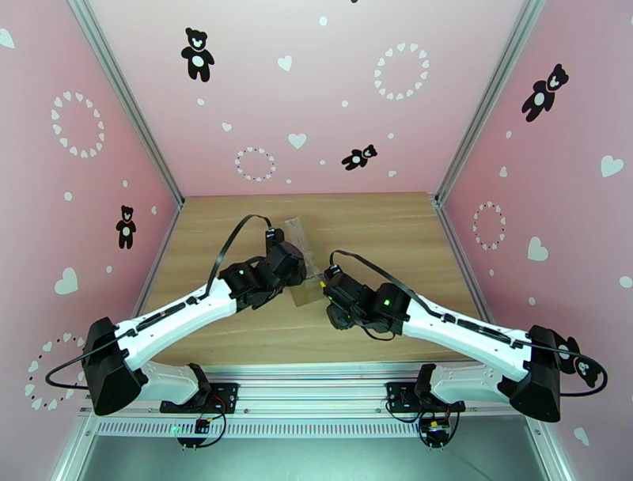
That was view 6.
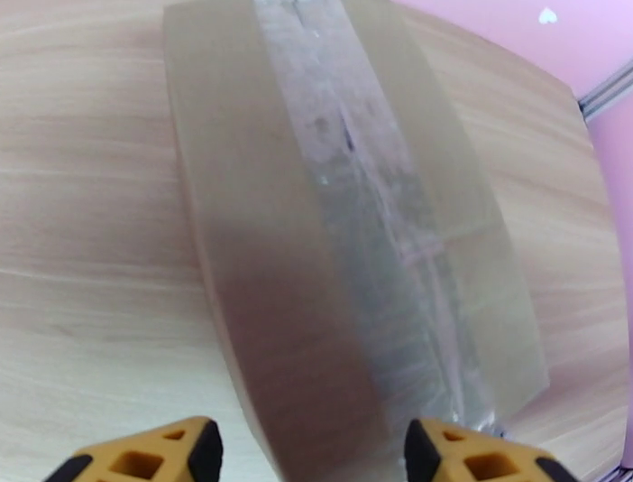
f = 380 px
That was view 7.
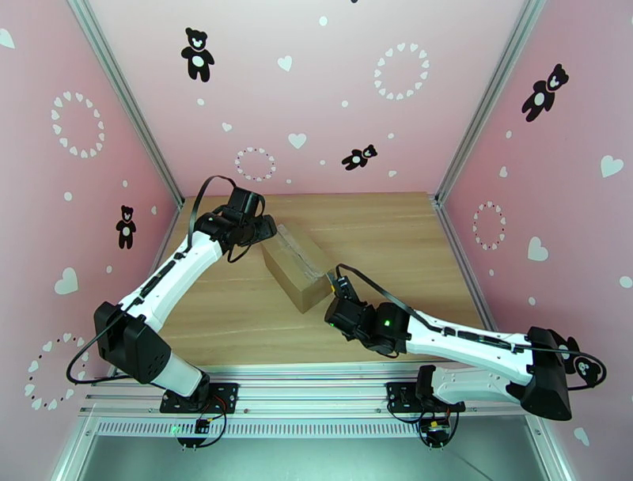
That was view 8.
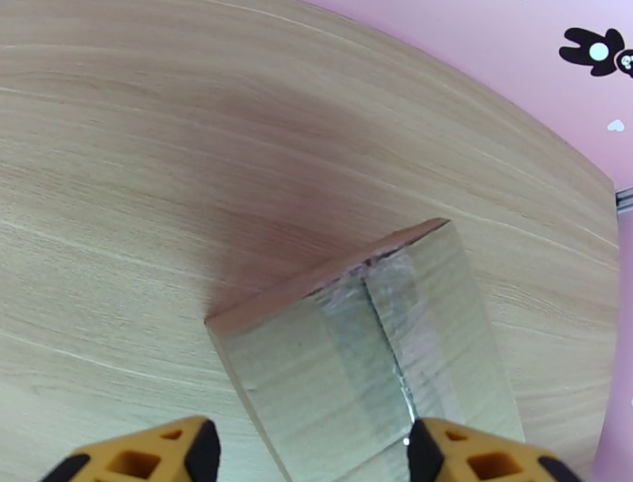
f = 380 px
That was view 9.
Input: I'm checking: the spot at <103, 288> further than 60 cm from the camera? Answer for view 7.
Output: no
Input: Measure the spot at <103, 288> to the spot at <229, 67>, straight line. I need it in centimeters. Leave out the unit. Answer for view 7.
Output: 19.5
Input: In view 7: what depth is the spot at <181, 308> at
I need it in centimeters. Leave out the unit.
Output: 26.5
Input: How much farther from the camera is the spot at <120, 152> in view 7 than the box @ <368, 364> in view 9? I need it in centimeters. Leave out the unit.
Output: 12.1
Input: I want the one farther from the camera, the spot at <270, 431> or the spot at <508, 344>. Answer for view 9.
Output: spot at <508, 344>
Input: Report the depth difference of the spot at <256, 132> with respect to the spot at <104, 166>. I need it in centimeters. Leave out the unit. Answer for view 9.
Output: 5.3
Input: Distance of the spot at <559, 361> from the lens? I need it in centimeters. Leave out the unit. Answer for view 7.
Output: 36.3
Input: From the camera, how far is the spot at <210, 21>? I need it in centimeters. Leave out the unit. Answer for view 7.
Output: 15.0
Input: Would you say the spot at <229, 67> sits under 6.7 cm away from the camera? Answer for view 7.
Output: no
